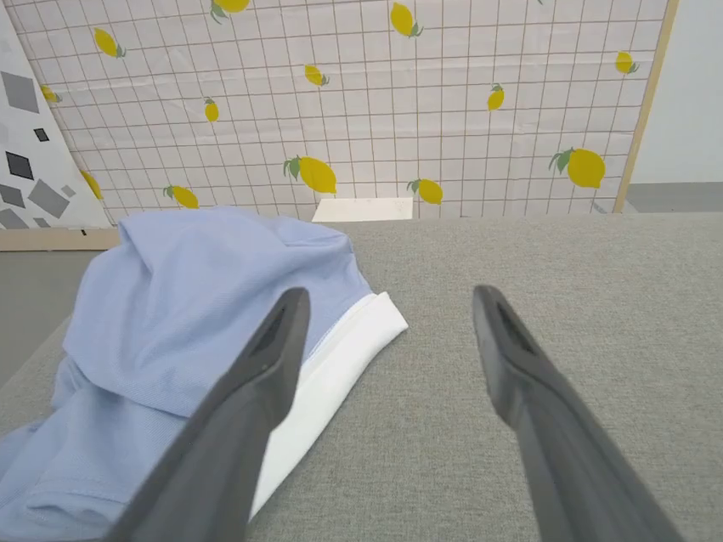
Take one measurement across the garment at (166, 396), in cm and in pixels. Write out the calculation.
Actual span ≈ 25.0 cm
Opposite edges: (50, 541), (306, 223)
Apparent span = √((306 − 50)² + (541 − 223)²) = 408 px
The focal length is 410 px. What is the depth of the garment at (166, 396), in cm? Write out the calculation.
Depth = focal length × actual span / apparent span = 410 × 25.0 / 408 = 25.1 cm
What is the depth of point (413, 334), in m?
0.299
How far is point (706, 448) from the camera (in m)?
0.213
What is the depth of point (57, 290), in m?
1.022
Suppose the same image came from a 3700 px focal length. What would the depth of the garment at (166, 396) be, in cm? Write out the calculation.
Depth = focal length × actual span / apparent span = 3700 × 25.0 / 408 = 226.7 cm
